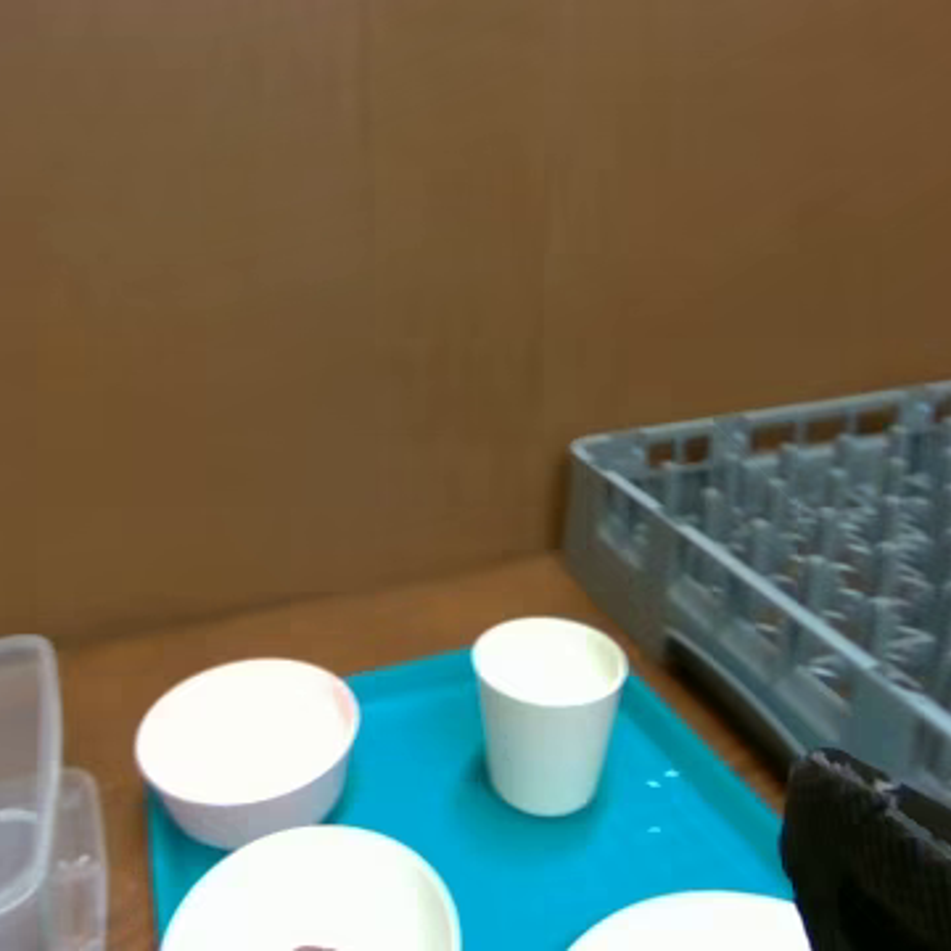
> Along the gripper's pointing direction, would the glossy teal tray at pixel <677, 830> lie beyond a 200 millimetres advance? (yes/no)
yes
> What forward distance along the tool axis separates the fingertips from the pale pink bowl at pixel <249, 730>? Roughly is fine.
13 inches
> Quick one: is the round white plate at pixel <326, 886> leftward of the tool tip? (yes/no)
yes
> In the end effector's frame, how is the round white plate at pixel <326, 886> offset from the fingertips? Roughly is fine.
left 1 inch, down 10 inches, forward 8 inches
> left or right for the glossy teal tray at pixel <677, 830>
right
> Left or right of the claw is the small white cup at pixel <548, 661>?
right
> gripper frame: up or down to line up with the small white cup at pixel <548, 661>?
down
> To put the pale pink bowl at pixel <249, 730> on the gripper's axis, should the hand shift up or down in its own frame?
down
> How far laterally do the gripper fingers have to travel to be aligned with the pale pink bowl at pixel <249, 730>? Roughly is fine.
left 3 inches
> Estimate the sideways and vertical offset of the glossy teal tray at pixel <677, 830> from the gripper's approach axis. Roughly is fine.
right 6 inches, down 11 inches
